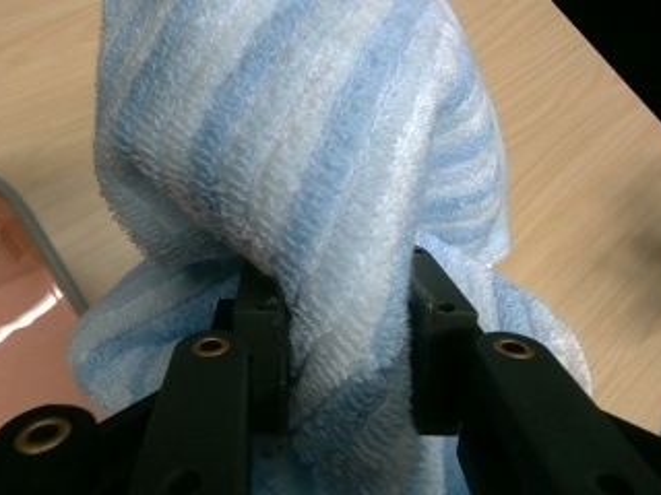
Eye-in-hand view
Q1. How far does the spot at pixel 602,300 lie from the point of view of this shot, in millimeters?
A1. The camera is 369 mm from the spot at pixel 602,300.

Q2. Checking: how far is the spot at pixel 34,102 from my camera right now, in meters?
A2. The spot at pixel 34,102 sits about 0.277 m away.

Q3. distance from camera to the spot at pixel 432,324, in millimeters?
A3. Approximately 78 mm.

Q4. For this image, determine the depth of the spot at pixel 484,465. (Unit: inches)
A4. Approximately 2.8 in.

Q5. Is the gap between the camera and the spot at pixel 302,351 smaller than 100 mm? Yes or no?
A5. Yes.

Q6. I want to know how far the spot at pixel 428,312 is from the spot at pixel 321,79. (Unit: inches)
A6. Estimated: 1.8 in.

